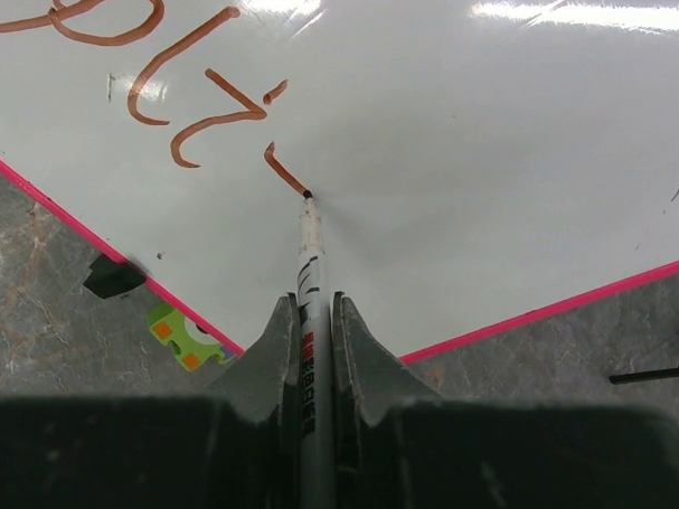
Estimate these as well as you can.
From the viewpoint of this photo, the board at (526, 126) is 157 millimetres away.
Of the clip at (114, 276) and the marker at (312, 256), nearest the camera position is the marker.
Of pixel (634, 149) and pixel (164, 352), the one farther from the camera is pixel (164, 352).
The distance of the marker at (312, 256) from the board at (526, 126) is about 80 millimetres.
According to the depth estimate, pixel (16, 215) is 220 millimetres from the camera.
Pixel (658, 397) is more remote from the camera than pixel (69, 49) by 371 millimetres.
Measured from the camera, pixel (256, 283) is 222 millimetres away.
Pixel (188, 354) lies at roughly 258 millimetres from the camera.
